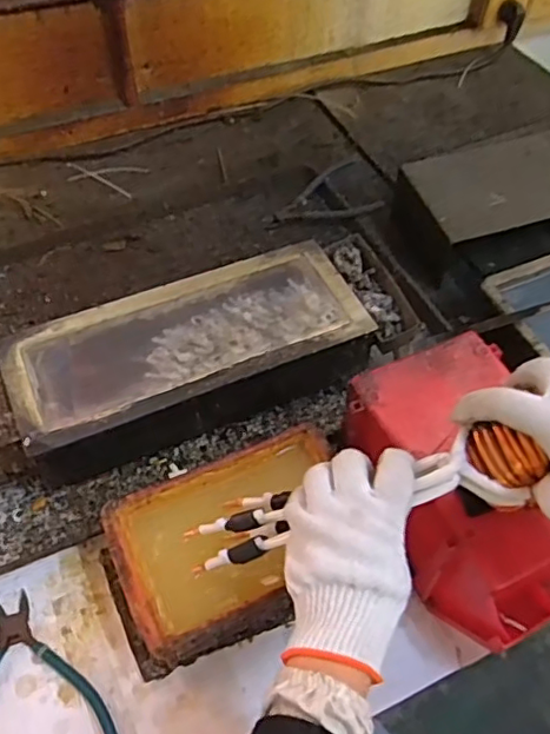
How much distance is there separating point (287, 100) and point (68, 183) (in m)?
0.379

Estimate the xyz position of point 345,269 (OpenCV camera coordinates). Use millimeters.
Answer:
(75, -104, 699)

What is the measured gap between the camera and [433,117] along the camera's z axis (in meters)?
1.080

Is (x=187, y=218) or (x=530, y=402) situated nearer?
(x=530, y=402)

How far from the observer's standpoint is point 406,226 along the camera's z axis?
2.811ft

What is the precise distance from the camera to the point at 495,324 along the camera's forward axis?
69.4cm

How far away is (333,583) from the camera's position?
1.348 feet

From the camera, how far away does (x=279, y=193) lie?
892mm

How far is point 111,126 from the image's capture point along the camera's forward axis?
99.3 centimetres

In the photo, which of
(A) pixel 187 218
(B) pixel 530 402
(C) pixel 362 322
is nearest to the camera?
(B) pixel 530 402

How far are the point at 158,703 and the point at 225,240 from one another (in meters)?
0.527

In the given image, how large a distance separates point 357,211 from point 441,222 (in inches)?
4.88

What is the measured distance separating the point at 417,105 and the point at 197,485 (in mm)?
802

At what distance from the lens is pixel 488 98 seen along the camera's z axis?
3.634 feet

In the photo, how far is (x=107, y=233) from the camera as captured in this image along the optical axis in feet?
2.741

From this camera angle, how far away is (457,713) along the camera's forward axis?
125.7 centimetres

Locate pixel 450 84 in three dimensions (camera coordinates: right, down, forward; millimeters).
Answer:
(298, -480, 1117)

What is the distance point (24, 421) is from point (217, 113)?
64.1 cm

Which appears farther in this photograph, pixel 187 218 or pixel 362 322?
pixel 187 218

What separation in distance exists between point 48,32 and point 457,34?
2.268 ft

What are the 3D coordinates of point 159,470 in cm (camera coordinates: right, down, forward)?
(-11.0, 9.9, 63.3)

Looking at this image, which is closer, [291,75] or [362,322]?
[362,322]

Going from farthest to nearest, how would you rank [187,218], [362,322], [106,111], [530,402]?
[106,111] > [187,218] > [362,322] > [530,402]
